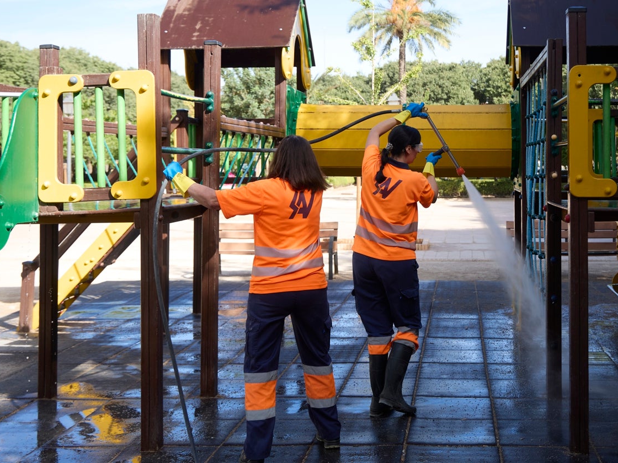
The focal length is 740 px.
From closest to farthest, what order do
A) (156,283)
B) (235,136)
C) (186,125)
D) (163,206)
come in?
1. (156,283)
2. (163,206)
3. (186,125)
4. (235,136)

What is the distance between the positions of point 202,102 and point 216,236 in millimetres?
1036

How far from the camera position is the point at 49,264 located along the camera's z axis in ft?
18.6

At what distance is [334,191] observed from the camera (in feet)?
147

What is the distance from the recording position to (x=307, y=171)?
421 centimetres

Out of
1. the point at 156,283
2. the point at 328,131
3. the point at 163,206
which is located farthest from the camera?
the point at 328,131

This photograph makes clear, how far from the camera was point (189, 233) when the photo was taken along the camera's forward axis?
21313 millimetres

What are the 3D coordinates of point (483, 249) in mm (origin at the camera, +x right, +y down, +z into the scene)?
(3939, 404, 16705)

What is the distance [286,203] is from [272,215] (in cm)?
10

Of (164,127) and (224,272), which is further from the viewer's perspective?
(224,272)

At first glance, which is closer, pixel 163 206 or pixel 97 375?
pixel 163 206

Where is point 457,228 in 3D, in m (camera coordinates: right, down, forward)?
(4.45, -0.09, 22.18)

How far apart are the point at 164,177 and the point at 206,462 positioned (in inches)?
77.8

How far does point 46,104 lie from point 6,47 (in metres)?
50.7

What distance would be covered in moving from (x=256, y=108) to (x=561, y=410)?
131ft

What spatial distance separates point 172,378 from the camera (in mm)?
6280

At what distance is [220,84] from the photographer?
5.60 meters

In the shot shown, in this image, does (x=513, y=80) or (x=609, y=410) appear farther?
(x=513, y=80)

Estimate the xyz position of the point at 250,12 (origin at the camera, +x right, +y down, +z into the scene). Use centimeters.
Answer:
(-66, -249, 842)

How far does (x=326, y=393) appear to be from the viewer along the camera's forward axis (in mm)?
4364

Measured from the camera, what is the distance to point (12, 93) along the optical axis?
4.62m

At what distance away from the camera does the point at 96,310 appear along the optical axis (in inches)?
380

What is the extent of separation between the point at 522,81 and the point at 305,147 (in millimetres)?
3477
